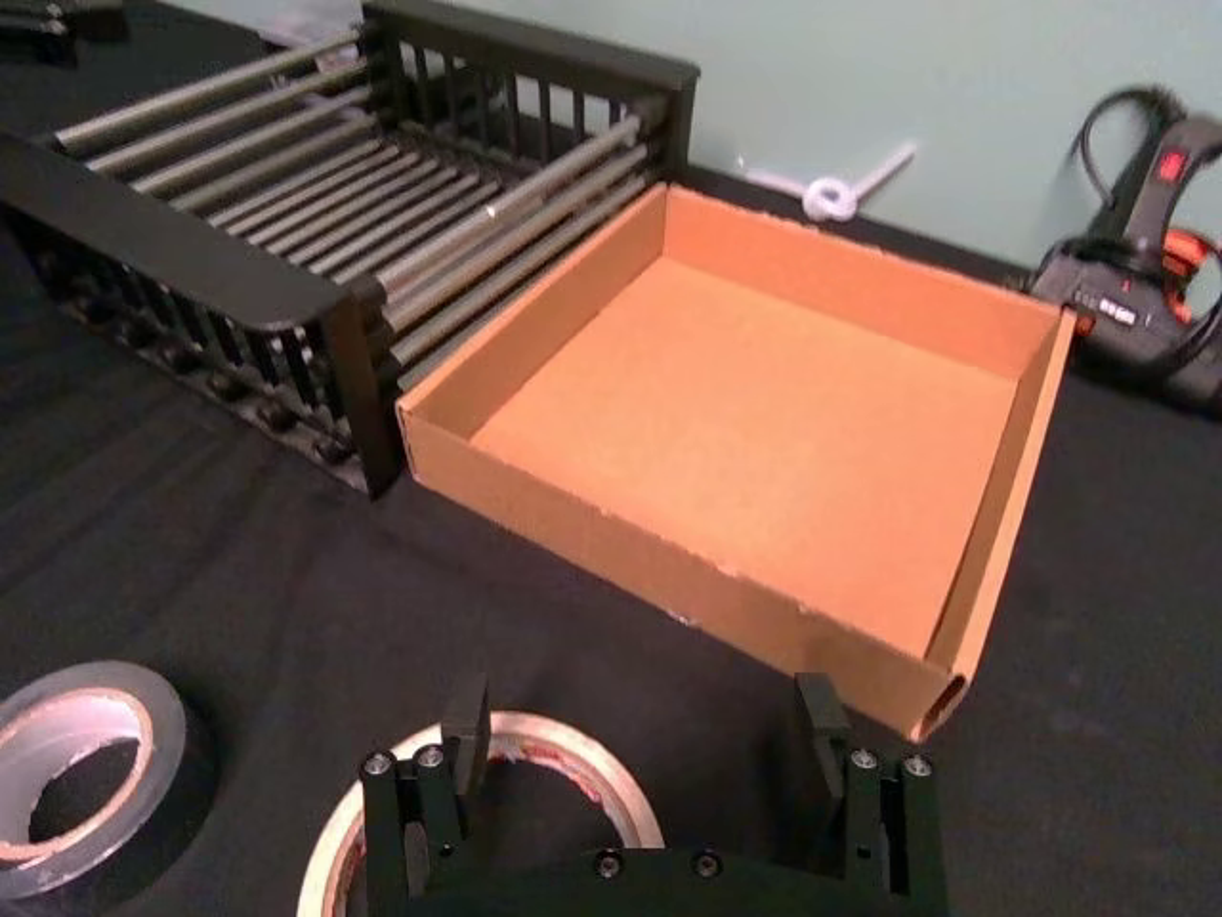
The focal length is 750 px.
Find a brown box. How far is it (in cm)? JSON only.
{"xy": [573, 509], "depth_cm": 24.2}
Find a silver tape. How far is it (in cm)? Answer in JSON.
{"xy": [142, 709], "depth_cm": 19.9}
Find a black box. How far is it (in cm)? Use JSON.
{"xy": [170, 232], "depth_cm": 24.9}
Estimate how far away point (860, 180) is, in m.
0.430
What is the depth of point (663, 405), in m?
0.321
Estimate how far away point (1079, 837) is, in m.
0.204
